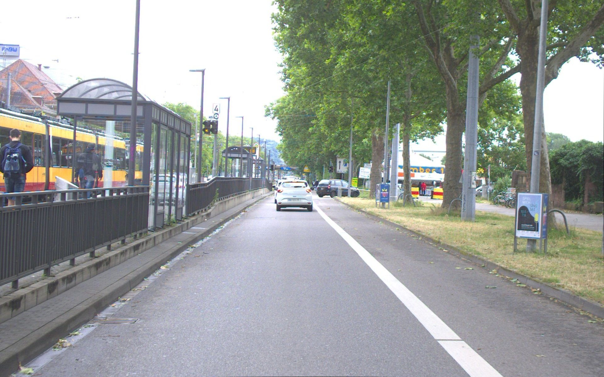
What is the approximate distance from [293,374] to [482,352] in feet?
6.69

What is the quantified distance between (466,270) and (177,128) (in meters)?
8.06

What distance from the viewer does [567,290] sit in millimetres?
14072

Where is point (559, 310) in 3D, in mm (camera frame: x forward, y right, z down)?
(13005, 3131, 1506)

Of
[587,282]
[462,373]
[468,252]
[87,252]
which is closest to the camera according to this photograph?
[462,373]

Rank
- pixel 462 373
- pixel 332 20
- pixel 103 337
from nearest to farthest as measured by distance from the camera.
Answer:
pixel 462 373
pixel 103 337
pixel 332 20

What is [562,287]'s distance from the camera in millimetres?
14472

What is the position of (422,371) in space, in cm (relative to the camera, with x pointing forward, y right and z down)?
(874, 100, 151)

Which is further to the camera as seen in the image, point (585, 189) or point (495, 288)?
point (585, 189)

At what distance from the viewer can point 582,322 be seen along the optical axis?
11858 millimetres

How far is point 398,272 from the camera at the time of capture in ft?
58.9

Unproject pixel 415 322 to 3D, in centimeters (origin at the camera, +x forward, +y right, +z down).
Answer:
(1185, 127, 150)

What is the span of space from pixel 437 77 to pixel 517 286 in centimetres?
3597

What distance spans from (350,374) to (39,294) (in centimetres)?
391

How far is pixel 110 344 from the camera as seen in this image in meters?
9.94

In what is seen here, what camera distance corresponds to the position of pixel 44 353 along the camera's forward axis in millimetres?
9019

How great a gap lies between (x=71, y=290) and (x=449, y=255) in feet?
37.1

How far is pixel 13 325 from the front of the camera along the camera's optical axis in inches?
386

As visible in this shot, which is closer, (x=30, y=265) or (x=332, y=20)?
(x=30, y=265)

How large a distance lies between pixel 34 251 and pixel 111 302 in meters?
1.50

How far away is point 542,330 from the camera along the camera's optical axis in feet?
37.0

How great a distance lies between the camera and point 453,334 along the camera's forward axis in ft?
35.7

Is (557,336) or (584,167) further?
(584,167)
